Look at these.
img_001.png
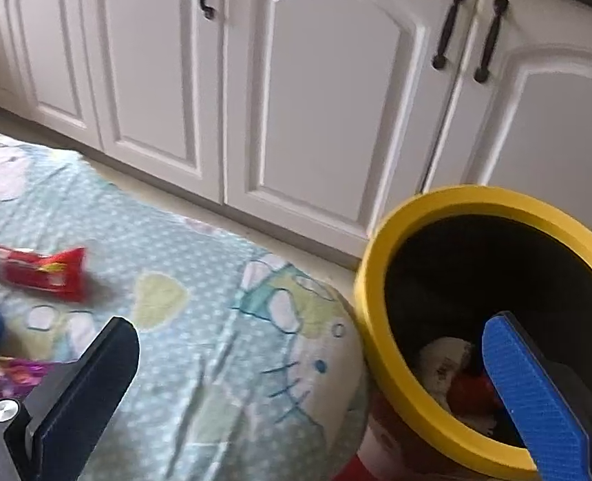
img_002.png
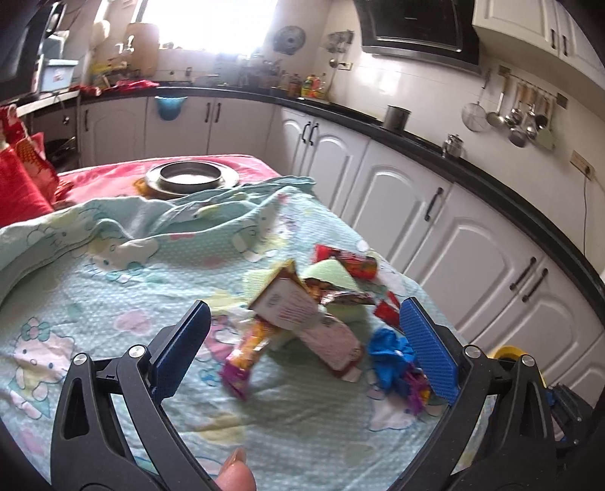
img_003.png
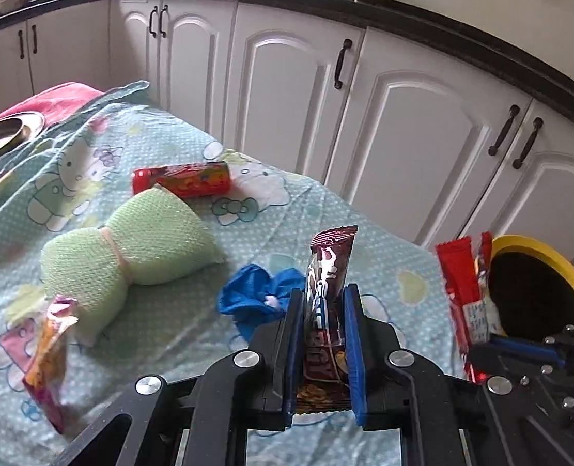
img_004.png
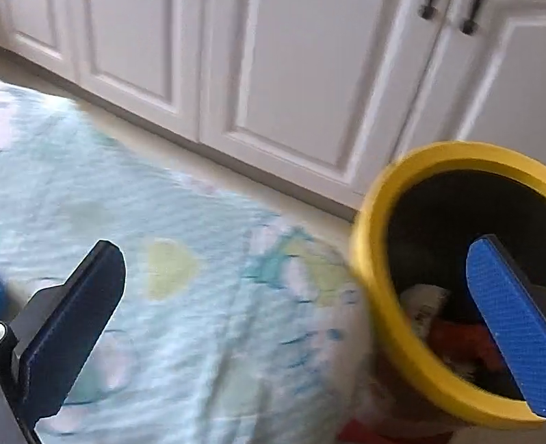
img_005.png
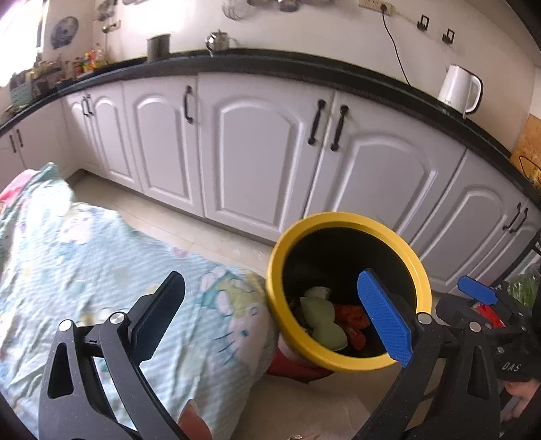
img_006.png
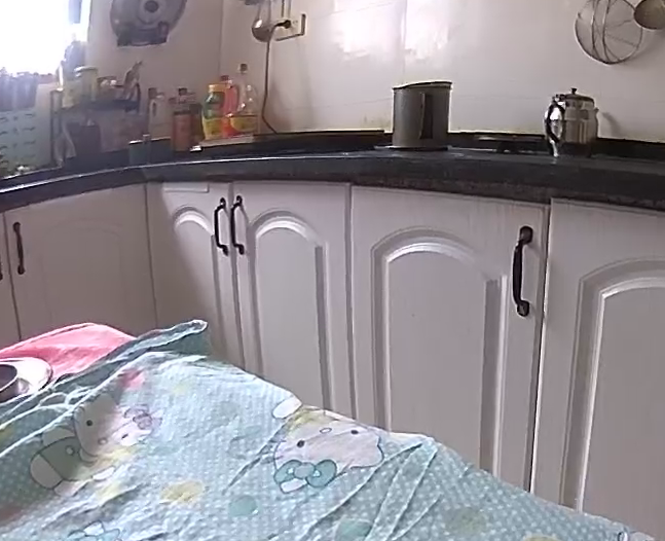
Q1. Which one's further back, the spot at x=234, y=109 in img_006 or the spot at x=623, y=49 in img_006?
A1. the spot at x=234, y=109 in img_006

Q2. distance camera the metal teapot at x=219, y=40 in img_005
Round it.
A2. about 72 cm

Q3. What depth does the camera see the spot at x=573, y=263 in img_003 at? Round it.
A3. about 54 cm

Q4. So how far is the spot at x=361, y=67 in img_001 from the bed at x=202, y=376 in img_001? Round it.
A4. about 54 cm

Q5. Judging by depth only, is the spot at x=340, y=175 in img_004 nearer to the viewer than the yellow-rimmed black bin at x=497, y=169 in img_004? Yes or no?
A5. no

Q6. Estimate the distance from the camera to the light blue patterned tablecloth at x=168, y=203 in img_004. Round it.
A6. about 23 cm

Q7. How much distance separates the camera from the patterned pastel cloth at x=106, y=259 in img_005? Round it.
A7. about 19 cm

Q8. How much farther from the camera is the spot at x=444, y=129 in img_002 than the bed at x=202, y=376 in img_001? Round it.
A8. 85 cm

